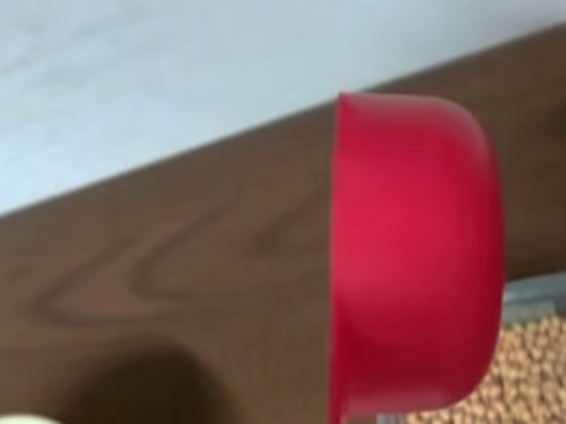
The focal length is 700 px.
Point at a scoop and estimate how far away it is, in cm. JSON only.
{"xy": [416, 259], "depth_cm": 9.4}
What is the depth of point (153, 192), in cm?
57.1
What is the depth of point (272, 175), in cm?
53.6
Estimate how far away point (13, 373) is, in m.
0.546
